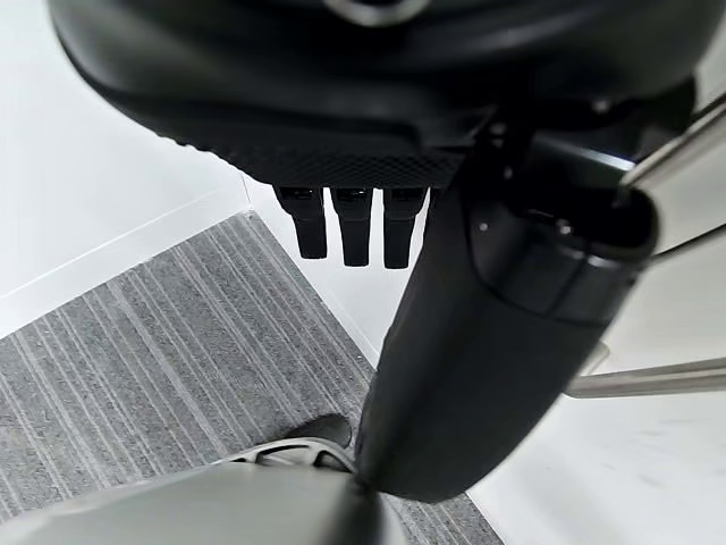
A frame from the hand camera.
The surface at x=168, y=454 is at a depth of 21 inches.
Measured from the camera, the surface at x=667, y=166 is 4 inches away.
The direct distance between the surface at x=51, y=84 and the surface at x=440, y=512 works out to 29 inches.
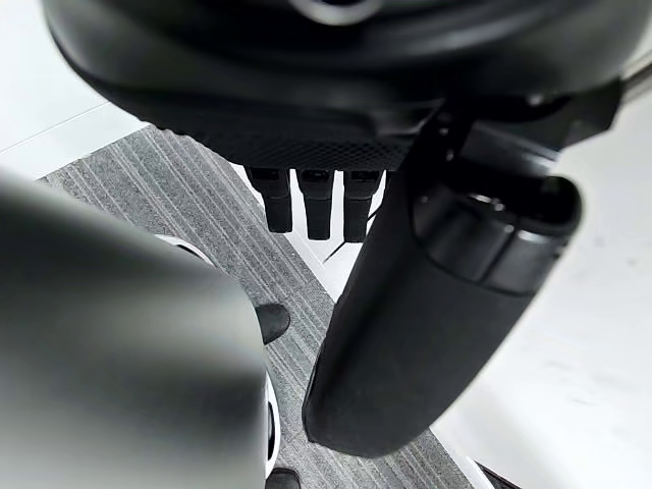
The surface at x=186, y=199 is at a depth of 23 inches.
Measured from the camera, the surface at x=337, y=432 is 3 inches away.
The direct distance between the surface at x=8, y=290 and the surface at x=188, y=473 works out to 4 inches.
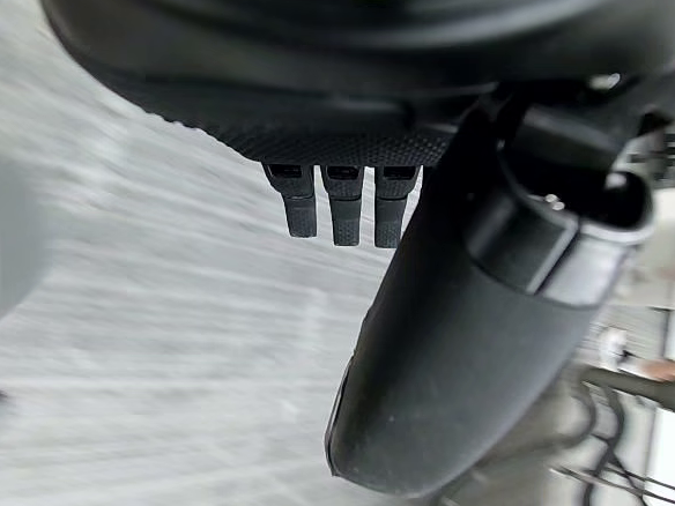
The surface at x=116, y=397 is at a depth of 22 inches.
Measured from the camera, the surface at x=5, y=69 is 19 inches away.
The direct distance between the surface at x=121, y=114 and the surface at x=222, y=216 works out to 8 inches.
